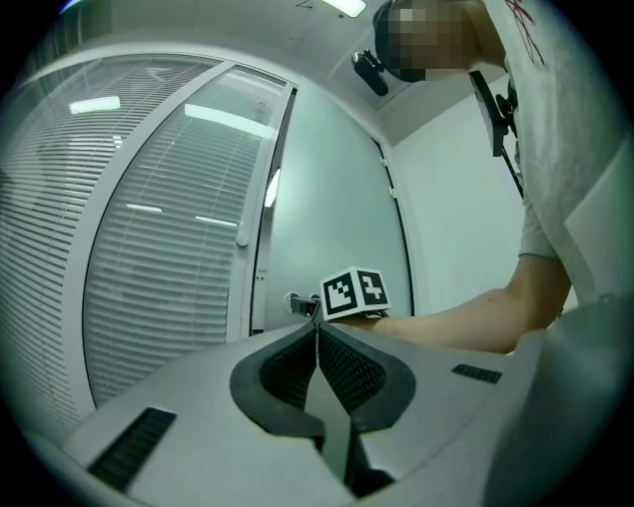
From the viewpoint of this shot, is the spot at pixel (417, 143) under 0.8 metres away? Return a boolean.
false
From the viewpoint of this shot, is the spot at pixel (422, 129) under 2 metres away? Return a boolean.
true
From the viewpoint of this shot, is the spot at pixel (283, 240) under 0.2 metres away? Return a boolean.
false
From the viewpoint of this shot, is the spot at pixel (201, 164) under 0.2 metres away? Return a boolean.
false
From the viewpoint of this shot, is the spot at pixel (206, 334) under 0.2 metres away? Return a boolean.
false
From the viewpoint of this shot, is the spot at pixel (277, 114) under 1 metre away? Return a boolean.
true
